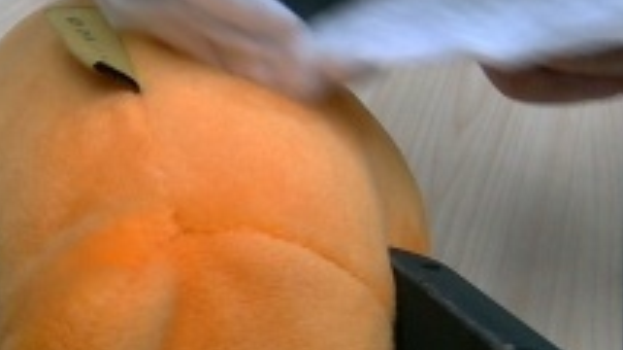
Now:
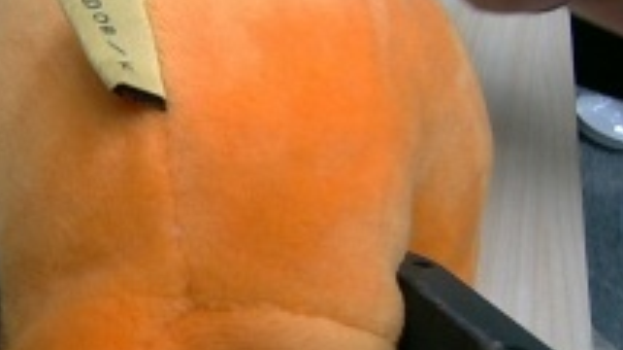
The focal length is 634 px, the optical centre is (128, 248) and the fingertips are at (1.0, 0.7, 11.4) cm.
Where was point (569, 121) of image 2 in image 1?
[614, 215]
